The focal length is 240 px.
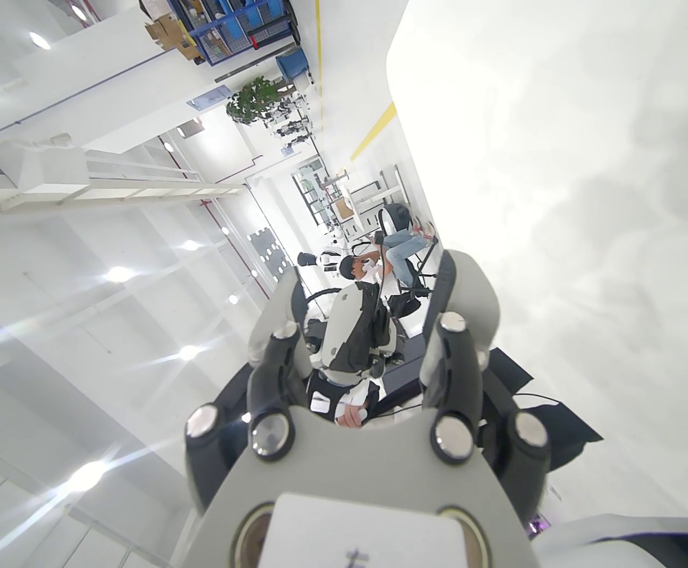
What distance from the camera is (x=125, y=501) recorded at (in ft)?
10.974

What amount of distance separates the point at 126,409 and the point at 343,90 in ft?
18.146

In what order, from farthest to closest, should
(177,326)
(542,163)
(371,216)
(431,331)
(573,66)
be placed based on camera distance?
(177,326) → (371,216) → (542,163) → (573,66) → (431,331)

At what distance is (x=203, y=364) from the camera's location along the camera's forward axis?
15.255 ft

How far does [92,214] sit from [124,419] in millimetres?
3302

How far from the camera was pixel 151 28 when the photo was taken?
345.7 cm

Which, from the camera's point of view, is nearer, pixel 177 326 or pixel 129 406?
pixel 129 406

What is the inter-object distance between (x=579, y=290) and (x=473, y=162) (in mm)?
188

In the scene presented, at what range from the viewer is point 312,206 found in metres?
6.497

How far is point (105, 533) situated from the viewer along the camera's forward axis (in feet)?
9.849

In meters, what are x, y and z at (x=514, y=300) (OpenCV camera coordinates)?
(0.227, 0.054, 0.362)

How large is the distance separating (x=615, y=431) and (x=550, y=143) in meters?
0.337

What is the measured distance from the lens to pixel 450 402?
6.5 cm

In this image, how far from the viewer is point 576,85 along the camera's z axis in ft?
0.548

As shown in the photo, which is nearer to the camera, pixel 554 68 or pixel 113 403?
pixel 554 68

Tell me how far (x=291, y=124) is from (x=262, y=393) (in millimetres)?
7112

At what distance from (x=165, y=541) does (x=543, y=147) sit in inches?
245.57

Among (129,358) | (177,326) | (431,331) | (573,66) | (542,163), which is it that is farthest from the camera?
(177,326)

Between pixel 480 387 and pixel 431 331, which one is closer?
pixel 480 387

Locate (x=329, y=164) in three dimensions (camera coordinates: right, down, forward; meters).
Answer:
(-0.947, -2.687, 6.336)

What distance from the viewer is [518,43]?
0.190m

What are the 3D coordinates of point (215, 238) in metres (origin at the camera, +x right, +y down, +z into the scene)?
(-3.914, -0.724, 6.257)

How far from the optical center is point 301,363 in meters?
0.090
